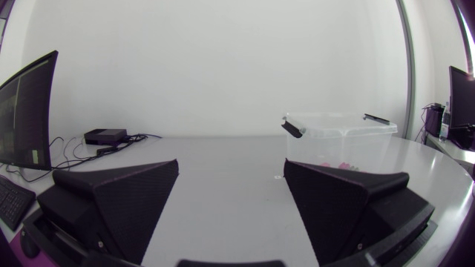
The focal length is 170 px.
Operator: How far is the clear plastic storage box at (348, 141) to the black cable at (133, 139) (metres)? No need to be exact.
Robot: 0.85 m
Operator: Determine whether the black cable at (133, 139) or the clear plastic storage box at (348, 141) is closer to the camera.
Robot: The clear plastic storage box
